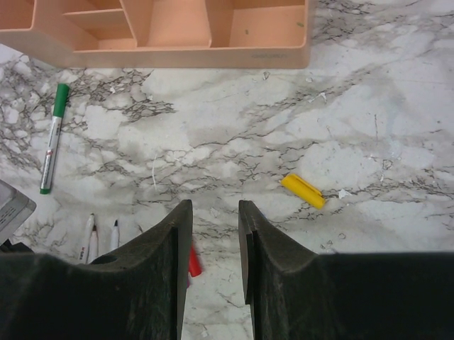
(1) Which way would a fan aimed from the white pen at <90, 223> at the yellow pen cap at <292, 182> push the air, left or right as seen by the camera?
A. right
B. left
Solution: A
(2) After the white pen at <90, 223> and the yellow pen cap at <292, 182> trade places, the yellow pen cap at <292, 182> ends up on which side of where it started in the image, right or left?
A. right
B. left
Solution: B
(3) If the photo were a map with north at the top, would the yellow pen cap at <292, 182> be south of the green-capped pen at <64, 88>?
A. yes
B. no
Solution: A
